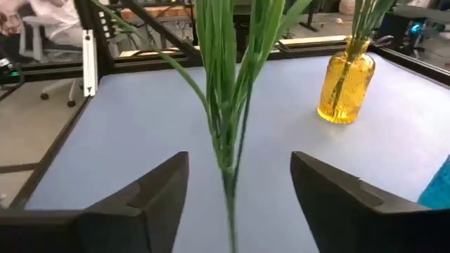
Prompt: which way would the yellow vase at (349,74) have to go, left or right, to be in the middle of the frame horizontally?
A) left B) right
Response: A) left

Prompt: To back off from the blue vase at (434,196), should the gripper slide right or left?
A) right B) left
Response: B) left

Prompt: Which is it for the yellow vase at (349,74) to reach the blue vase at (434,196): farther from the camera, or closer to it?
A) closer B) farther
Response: A) closer

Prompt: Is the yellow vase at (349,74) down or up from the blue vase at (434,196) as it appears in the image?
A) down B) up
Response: B) up

